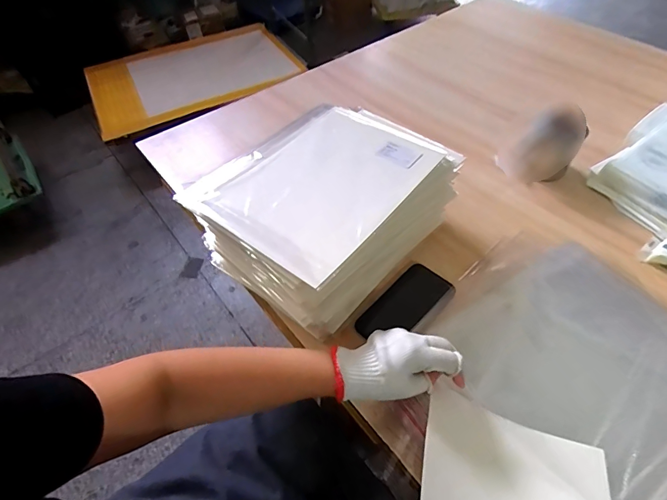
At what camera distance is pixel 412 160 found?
571 millimetres

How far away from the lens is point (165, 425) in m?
0.380

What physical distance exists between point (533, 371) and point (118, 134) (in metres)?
1.963

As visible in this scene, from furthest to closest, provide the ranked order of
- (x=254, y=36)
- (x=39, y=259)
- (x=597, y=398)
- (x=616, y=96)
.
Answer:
(x=254, y=36) > (x=39, y=259) > (x=616, y=96) > (x=597, y=398)

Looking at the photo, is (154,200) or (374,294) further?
(154,200)

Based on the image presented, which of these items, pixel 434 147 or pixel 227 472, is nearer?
pixel 227 472

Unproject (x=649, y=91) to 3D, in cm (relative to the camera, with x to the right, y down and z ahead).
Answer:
(65.6, -32.9, 82.8)

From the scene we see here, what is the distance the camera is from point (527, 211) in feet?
2.235

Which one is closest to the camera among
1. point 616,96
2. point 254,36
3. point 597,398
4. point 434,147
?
point 597,398

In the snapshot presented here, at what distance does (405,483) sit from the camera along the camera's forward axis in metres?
0.441

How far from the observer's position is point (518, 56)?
937 mm

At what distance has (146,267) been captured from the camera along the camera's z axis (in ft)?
5.390

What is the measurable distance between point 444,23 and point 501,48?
176 mm

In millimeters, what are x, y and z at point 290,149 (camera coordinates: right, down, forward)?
(-65, -152, 602)

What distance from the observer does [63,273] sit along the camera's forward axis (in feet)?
5.524

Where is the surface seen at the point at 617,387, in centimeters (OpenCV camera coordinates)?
(34.9, 16.9, 49.0)

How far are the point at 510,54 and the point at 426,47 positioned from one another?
0.201 m

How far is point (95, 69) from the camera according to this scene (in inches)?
87.50

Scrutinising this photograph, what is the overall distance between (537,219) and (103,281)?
61.37 inches

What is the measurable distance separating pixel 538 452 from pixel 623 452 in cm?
10.1

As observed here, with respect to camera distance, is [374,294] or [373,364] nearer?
[373,364]

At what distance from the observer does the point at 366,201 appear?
529 millimetres

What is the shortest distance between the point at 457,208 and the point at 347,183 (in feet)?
0.717
